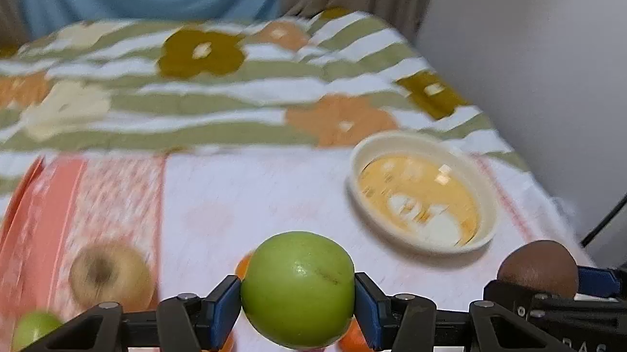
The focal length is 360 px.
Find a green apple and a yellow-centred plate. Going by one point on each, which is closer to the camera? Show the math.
Green apple: at (299, 280), depth ≈ 13.0 cm
Yellow-centred plate: at (419, 191), depth ≈ 43.7 cm
Compare the depths: 13.0 < 43.7
Closer to the camera: green apple
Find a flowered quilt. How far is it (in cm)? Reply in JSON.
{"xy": [333, 78], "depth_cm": 93.6}
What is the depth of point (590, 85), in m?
0.705
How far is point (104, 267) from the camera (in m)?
0.250
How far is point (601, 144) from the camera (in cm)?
70.9
